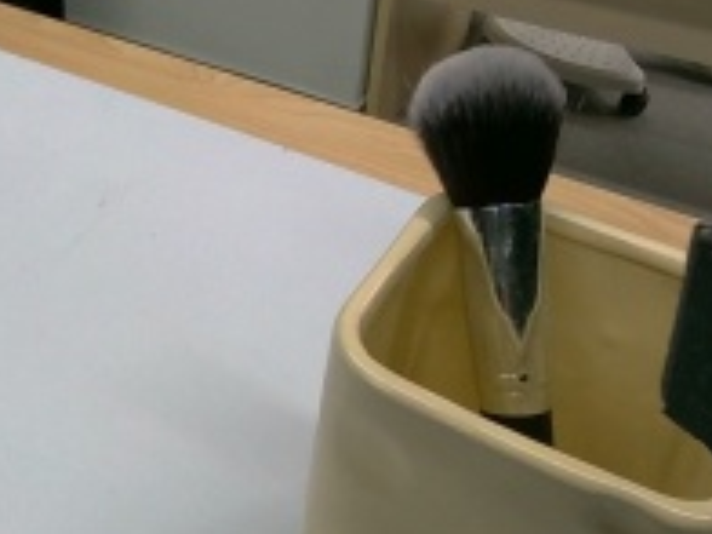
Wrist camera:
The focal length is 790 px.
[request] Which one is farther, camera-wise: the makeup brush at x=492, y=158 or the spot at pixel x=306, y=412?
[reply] The spot at pixel x=306, y=412
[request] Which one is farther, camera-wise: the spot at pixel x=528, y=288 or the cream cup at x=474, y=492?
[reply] The spot at pixel x=528, y=288
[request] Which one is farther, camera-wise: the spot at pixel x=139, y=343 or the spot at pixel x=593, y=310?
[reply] The spot at pixel x=139, y=343
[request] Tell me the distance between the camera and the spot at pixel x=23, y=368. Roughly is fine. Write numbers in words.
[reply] Two hundred eighty-four millimetres
